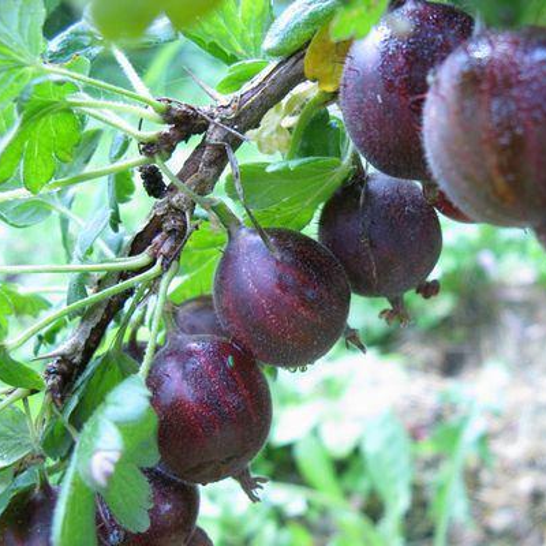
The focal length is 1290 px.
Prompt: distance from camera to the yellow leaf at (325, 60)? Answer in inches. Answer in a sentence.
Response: The depth is 6.1 inches.

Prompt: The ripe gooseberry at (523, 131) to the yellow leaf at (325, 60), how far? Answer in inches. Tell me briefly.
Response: Approximately 1.6 inches.

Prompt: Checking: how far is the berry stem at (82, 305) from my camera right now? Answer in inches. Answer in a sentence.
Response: The depth is 6.2 inches.

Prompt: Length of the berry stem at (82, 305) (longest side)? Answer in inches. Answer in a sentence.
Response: It measures roughly 0.8 inches.

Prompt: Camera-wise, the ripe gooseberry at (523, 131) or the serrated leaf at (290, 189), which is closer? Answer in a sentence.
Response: The ripe gooseberry is closer to the camera.

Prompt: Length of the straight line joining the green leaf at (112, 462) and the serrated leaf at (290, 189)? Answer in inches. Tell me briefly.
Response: About 1.8 inches apart.

